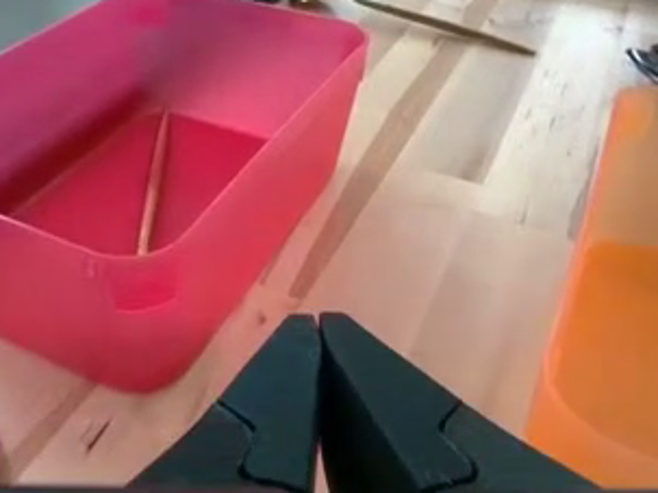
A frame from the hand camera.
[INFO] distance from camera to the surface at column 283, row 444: 2.6 in
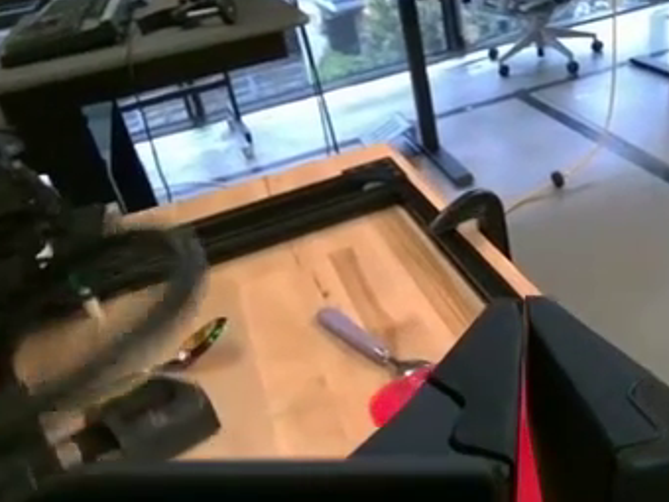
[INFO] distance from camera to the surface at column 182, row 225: 28.5 in
